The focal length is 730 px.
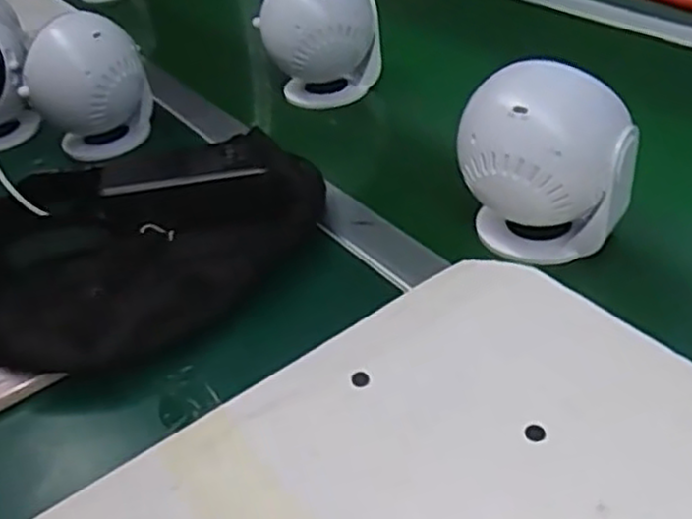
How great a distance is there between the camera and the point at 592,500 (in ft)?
1.166

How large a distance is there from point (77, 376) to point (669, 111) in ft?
3.139

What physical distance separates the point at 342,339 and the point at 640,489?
187mm

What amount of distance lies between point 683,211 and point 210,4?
0.833 m

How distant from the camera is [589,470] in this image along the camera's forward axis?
369 millimetres

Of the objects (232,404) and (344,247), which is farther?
(344,247)

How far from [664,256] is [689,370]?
3.041 feet

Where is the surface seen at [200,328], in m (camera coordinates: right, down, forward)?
(-0.093, 0.044, 0.461)

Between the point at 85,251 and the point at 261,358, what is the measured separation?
0.178 m

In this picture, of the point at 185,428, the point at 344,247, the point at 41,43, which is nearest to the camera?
the point at 185,428

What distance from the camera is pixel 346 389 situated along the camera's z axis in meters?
0.426

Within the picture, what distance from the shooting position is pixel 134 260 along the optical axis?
0.519 meters

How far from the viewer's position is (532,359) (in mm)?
422

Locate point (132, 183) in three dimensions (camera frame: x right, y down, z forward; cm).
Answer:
(-15.9, -5.6, 53.8)

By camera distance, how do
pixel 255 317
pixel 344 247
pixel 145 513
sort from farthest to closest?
pixel 344 247, pixel 255 317, pixel 145 513

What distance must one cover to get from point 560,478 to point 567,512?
0.064ft

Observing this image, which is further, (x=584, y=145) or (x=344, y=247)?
(x=344, y=247)

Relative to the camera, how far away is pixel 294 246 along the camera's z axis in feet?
1.731

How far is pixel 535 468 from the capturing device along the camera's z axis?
374 millimetres

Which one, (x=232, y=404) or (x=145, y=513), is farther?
(x=232, y=404)

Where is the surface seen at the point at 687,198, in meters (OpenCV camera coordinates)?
(0.545, -0.097, 1.195)

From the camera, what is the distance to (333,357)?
17.65 inches

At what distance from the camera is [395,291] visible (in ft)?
1.607
